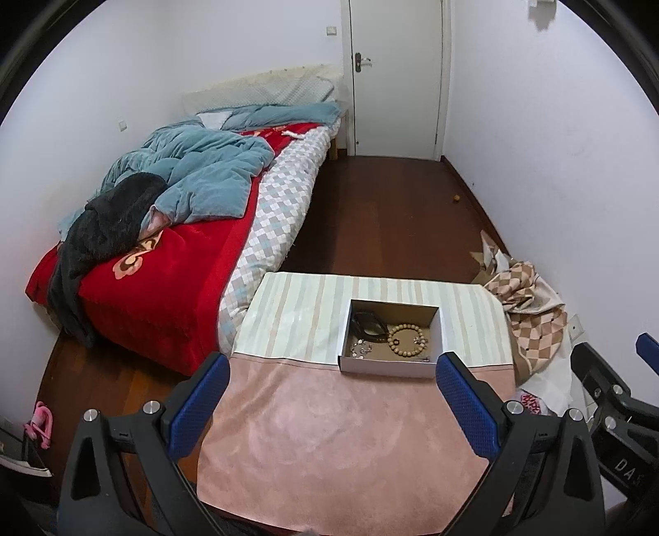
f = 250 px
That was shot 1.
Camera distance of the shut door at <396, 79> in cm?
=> 160.5
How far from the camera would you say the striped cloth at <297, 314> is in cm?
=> 53.0
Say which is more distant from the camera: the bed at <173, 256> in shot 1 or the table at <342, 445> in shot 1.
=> bed
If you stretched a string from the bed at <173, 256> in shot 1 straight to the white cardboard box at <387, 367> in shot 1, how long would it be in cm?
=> 60.0
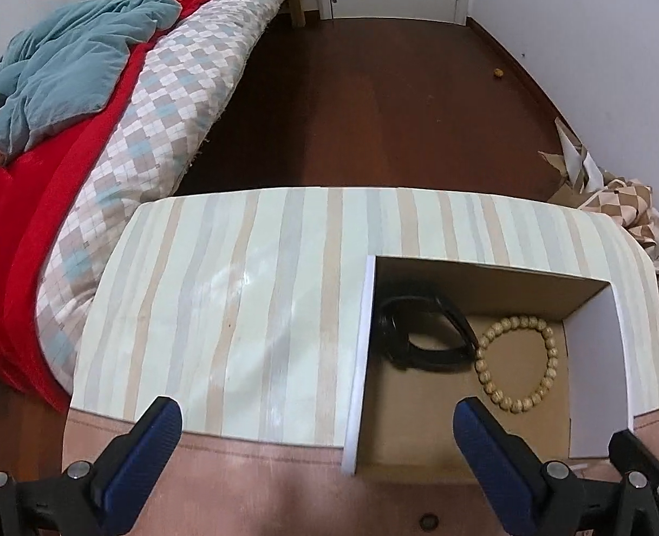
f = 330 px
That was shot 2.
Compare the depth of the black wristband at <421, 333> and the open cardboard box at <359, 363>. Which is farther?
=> black wristband
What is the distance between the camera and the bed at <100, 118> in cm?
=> 36.5
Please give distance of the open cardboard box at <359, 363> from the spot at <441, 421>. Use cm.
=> 9.3
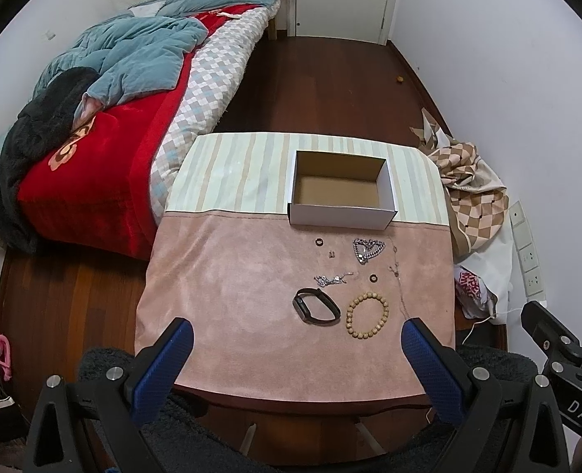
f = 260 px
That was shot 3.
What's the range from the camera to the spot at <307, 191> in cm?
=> 48.4
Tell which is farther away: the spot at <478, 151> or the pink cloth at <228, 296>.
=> spot at <478, 151>
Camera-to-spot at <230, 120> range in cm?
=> 123.0
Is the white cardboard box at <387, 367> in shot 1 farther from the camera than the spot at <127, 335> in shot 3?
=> no
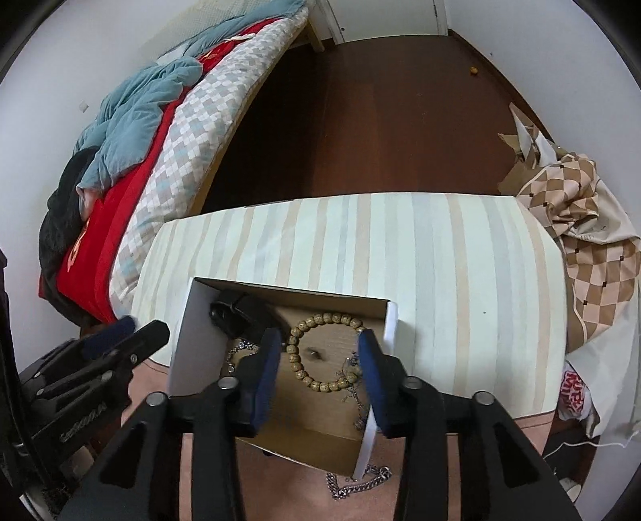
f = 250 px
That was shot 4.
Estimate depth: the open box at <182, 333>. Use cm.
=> 19.1
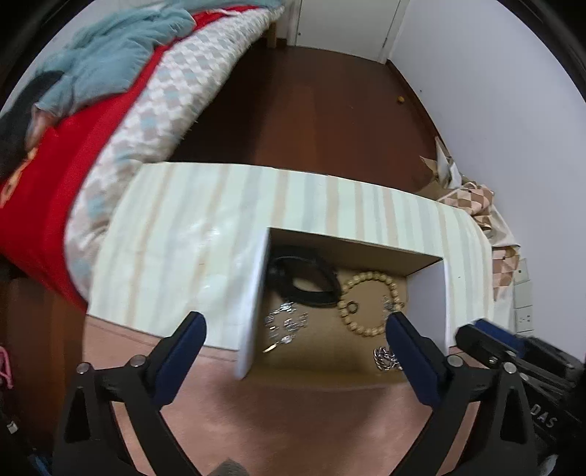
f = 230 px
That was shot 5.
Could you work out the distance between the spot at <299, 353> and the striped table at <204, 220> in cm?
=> 18.0
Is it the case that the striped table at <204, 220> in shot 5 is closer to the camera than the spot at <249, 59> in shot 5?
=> yes
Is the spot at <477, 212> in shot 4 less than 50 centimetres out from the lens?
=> yes
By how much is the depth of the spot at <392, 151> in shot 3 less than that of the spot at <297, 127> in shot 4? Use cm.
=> 52.1
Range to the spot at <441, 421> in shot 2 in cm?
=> 19.9
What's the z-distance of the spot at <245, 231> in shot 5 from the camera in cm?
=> 24.6
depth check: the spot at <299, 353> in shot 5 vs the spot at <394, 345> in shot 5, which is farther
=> spot at <299, 353> in shot 5
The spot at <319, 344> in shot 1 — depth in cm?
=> 48.0
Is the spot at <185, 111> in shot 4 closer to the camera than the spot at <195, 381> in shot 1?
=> no
